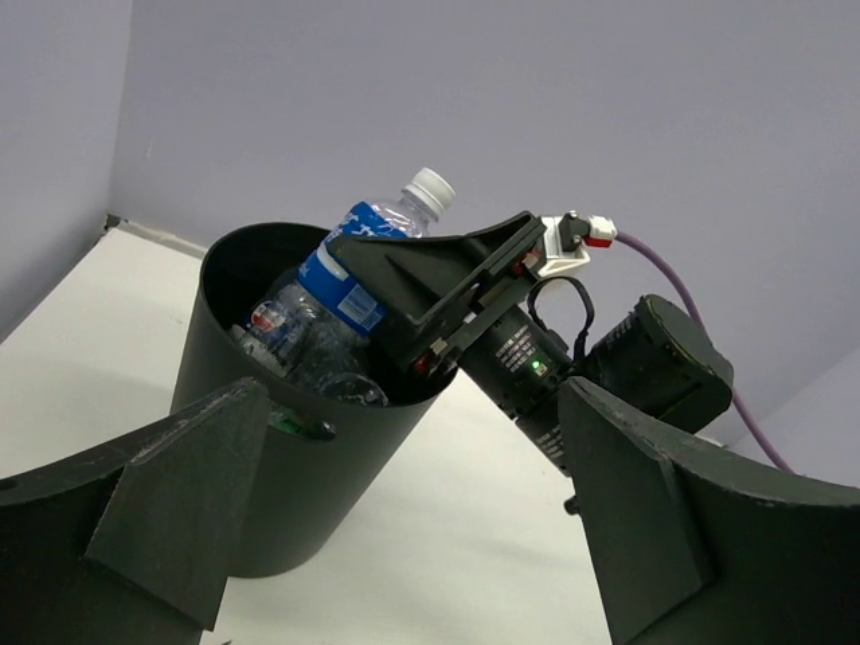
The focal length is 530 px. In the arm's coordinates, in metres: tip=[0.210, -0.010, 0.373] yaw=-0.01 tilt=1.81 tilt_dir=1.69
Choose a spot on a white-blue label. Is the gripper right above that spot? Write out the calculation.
White-blue label: at (344, 296)
Where the gripper would land: below the image
Offset right in the image ≈ -0.013 m
Offset up in the image ≈ 0.171 m
Image right, in the arm's axes = (cos(yaw), sin(yaw)) = (cos(-0.01), sin(-0.01)) = (1.000, -0.010)
Image up, in the arm's axes = (-sin(yaw), cos(yaw)) = (0.010, 1.000)
Move = offset right × image right + offset up × image up = -0.013 × (1.000, -0.010) + 0.171 × (0.010, 1.000) = (-0.011, 0.171) m
Goal = tip + move = (0.210, -0.010) + (-0.011, 0.171) = (0.199, 0.161) m
Distance to move = √((-0.011)² + 0.171²) = 0.171 m
Lined up (within 0.02 m)? 0.171 ≥ 0.02, so no
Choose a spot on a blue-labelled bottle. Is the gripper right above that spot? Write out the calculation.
Blue-labelled bottle: at (329, 328)
Where the gripper would land: below the image
Offset right in the image ≈ -0.010 m
Offset up in the image ≈ 0.194 m
Image right, in the arm's axes = (cos(yaw), sin(yaw)) = (cos(-0.01), sin(-0.01)) = (1.000, -0.010)
Image up, in the arm's axes = (-sin(yaw), cos(yaw)) = (0.010, 1.000)
Move = offset right × image right + offset up × image up = -0.010 × (1.000, -0.010) + 0.194 × (0.010, 1.000) = (-0.008, 0.194) m
Goal = tip + move = (0.210, -0.010) + (-0.008, 0.194) = (0.202, 0.184) m
Distance to move = √((-0.008)² + 0.194²) = 0.194 m
Lined up (within 0.02 m)? 0.194 ≥ 0.02, so no
